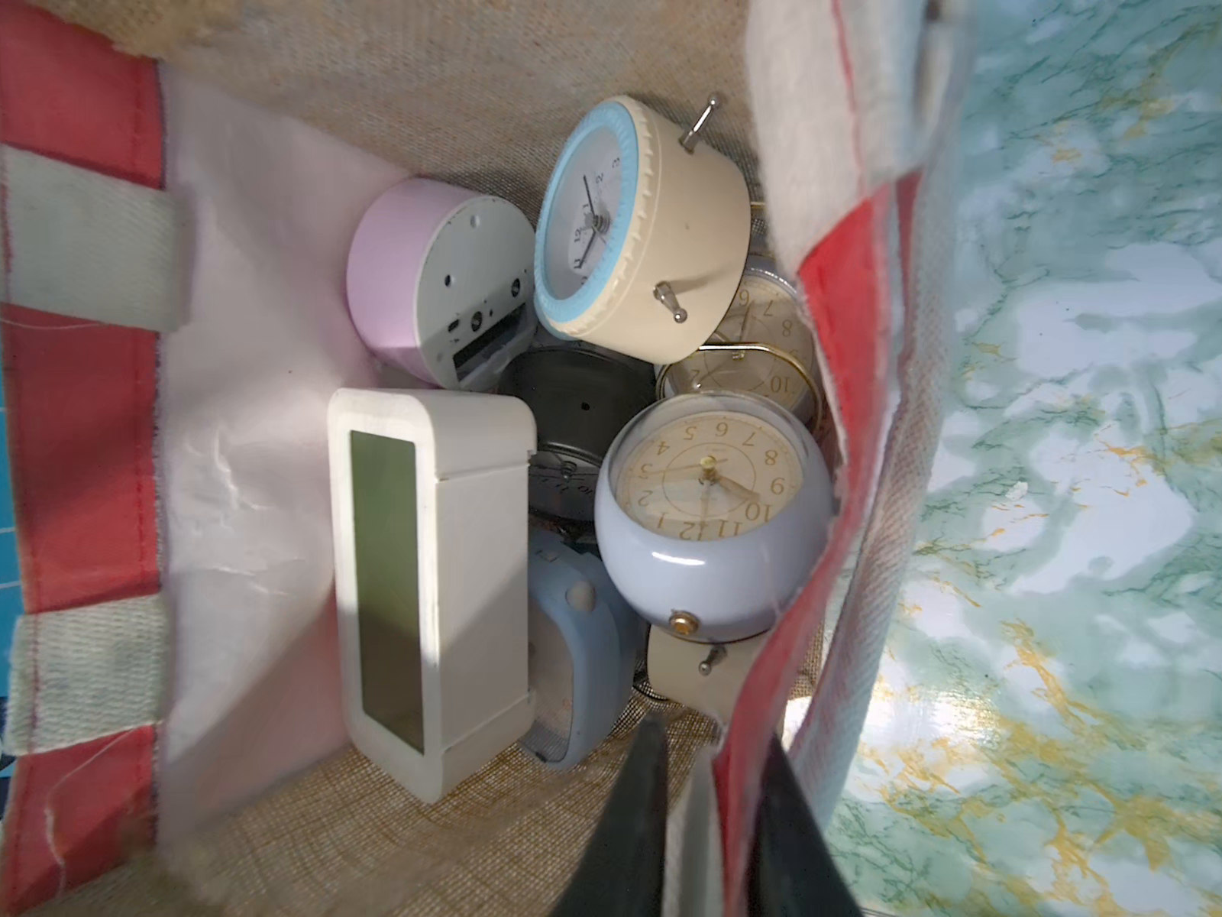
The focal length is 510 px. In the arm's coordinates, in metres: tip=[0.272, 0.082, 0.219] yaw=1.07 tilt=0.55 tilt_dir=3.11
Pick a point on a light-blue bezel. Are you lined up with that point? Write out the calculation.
Light-blue bezel: pixel (628, 187)
Going straight down, the gripper lands at: (740, 628)
Gap right in the picture ≈ -0.035 m
Gap up in the picture ≈ 0.133 m
Picture right, in the arm's axes = (cos(yaw), sin(yaw)) = (cos(1.07), sin(1.07)) = (0.480, 0.877)
Picture up, in the arm's axes = (-sin(yaw), cos(yaw)) = (-0.877, 0.480)
Move = gap right × picture right + gap up × picture up = -0.035 × (0.480, 0.877) + 0.133 × (-0.877, 0.480) = (-0.133, 0.033) m
Target = tip + move = (0.272, 0.082) + (-0.133, 0.033) = (0.139, 0.115) m
Distance to move = √((-0.133)² + 0.033²) = 0.137 m
Lined up (within 0.02 m)? 0.137 ≥ 0.02, so no
